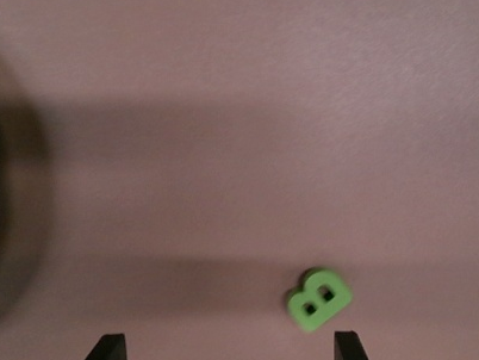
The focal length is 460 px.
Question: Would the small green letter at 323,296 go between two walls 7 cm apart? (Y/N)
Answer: Y

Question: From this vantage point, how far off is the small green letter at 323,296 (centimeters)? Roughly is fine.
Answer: 24 cm

